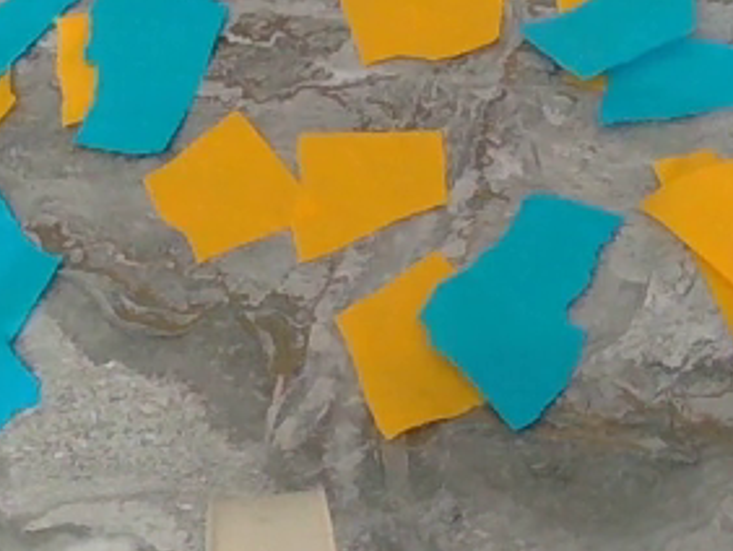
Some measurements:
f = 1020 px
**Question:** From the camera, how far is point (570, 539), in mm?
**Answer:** 272 millimeters, roughly.

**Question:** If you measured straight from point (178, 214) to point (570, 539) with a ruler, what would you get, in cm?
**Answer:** About 17.1 centimeters apart.

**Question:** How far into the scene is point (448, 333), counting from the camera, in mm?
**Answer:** I'd say 307 millimeters.

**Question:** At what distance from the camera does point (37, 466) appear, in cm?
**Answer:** Around 31.5 centimeters.

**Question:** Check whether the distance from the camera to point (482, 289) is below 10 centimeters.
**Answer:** no

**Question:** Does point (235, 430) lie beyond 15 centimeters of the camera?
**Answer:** yes

